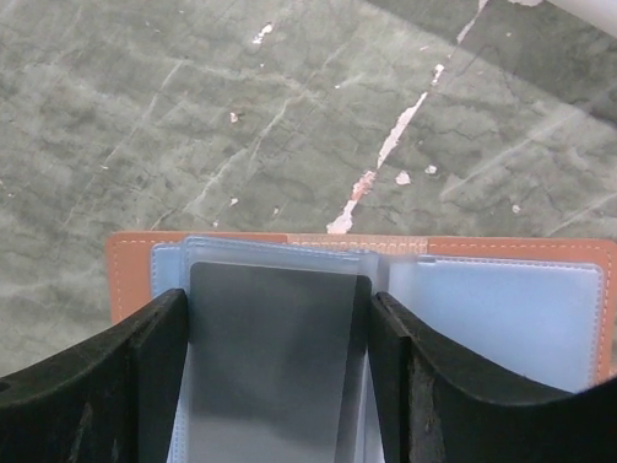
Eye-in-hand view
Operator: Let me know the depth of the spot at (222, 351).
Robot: Depth: 14.8 centimetres.
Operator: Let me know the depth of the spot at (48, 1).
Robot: Depth: 14.0 centimetres.
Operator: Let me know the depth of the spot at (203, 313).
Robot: Depth: 14.5 centimetres.
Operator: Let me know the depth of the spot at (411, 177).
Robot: Depth: 14.7 centimetres.
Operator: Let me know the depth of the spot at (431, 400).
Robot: Depth: 7.6 centimetres.
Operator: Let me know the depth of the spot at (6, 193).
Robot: Depth: 15.2 centimetres.
